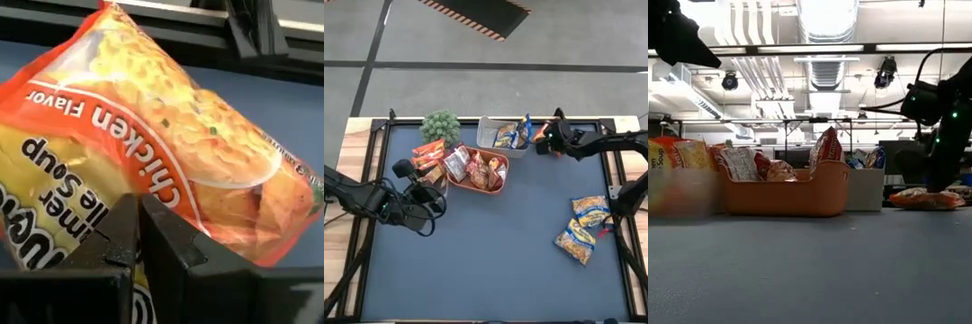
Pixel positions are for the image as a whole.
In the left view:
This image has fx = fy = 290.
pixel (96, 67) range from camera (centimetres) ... 10.4
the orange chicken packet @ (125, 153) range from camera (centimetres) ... 9.8
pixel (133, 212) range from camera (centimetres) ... 8.9
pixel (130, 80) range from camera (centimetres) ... 10.3
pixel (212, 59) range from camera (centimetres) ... 16.1
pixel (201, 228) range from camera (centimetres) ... 9.8
